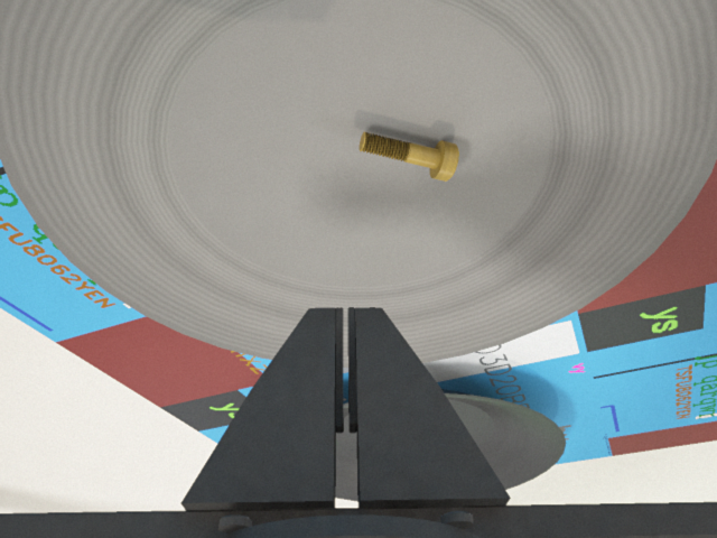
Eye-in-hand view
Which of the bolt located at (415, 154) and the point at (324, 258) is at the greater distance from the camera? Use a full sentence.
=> In terms of distance to the camera, between the bolt located at (415, 154) and the point at (324, 258) the larger belongs to the point at (324, 258).
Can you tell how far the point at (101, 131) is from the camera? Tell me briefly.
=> The depth at the point at (101, 131) is 6.4 inches.
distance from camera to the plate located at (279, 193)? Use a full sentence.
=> Along the camera's viewing axis, the plate located at (279, 193) is 7.5 inches out.
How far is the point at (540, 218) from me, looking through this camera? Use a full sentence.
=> The z-distance from the camera to the point at (540, 218) is 7.8 inches.
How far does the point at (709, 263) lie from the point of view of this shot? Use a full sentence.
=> The distance between the lens and the point at (709, 263) is 9.0 inches.
